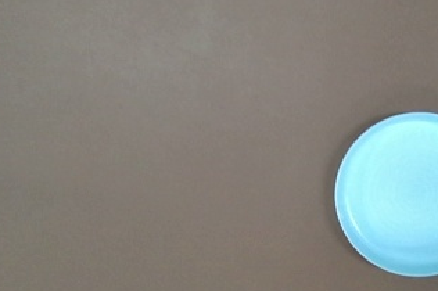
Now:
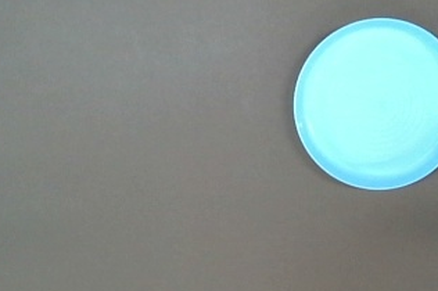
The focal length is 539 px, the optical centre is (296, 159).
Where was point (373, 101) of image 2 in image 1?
[412, 189]
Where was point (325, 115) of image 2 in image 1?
[363, 194]
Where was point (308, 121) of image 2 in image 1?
[346, 196]
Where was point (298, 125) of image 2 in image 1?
[336, 198]
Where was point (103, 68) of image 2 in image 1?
[157, 111]
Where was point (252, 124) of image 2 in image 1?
[292, 189]
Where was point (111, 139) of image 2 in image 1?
[152, 180]
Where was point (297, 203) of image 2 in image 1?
[321, 272]
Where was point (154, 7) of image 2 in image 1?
[217, 63]
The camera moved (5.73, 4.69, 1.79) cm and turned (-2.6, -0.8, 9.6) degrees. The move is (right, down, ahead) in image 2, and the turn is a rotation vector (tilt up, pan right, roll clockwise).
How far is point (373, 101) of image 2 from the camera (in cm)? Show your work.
Same point in image 1: (412, 189)
Lens distortion: small
Corrected for the turn = (412, 189) rotated by (2.6, 0.8, -9.6) degrees = (421, 144)
Shift in x = 421 − 373 = 48 px
Pixels from centre = 421 − 296 = 125 px
Depth = (focal length × move right − pixels from centre × move ahead) ÷ shift = (539 × 5.73 − 125 × 1.79) ÷ 48 = (3088.47 − 223.75) ÷ 48 = 2864.72 ÷ 48 = 59.7 cm
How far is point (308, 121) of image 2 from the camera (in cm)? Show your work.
Same point in image 1: (346, 196)
Lens distortion: small
Corrected for the turn = (346, 196) rotated by (2.6, 0.8, -9.6) degrees = (357, 162)
Shift in x = 357 − 308 = 49 px
Pixels from centre = 357 − 296 = 61 px
Depth = (focal length × move right − pixels from centre × move ahead) ÷ shift = (539 × 5.73 − 61 × 1.79) ÷ 49 = (3088.47 − 109.19) ÷ 49 = 2979.28 ÷ 49 = 60.8 cm
